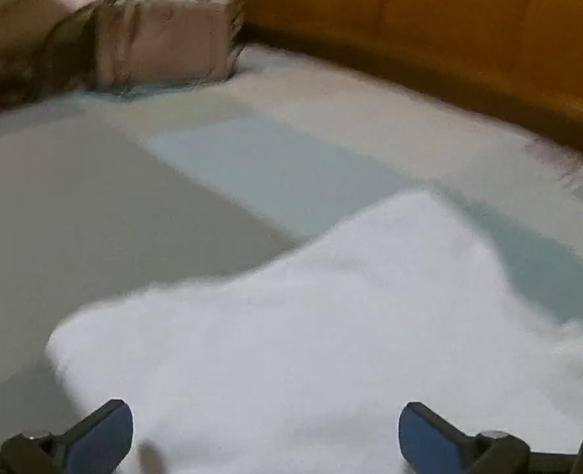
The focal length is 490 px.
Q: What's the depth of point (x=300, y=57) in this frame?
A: I'd estimate 905 mm.
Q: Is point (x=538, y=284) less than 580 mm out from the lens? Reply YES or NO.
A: YES
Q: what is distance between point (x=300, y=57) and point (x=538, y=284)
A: roughly 719 mm
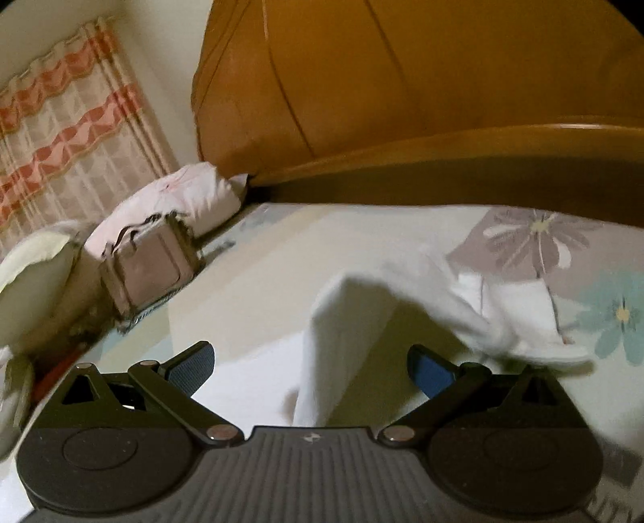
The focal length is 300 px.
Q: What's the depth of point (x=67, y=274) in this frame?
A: I'd estimate 505 mm.
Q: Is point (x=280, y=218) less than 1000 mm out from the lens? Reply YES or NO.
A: YES
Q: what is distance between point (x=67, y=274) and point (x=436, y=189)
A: roughly 716 mm
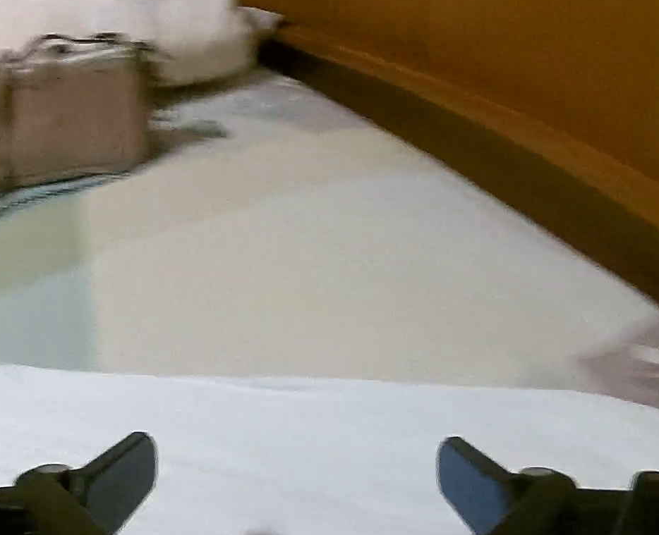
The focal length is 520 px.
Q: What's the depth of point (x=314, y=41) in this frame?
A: I'd estimate 661 mm.
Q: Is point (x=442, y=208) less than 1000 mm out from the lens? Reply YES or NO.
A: YES
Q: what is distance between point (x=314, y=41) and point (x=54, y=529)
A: roughly 689 mm
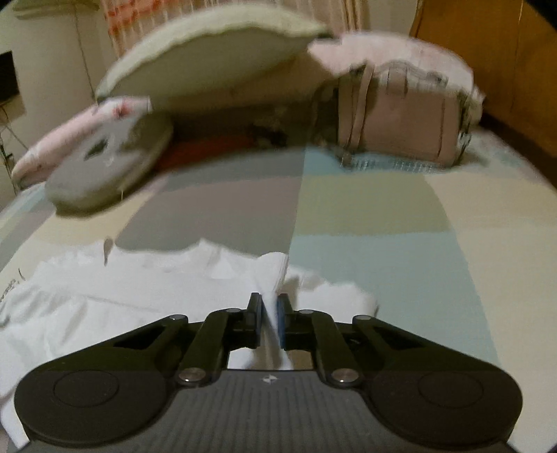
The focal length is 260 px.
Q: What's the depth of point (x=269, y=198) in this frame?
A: I'd estimate 288 mm.
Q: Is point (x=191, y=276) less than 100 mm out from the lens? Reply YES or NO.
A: NO
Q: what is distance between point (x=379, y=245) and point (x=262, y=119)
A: roughly 314 mm
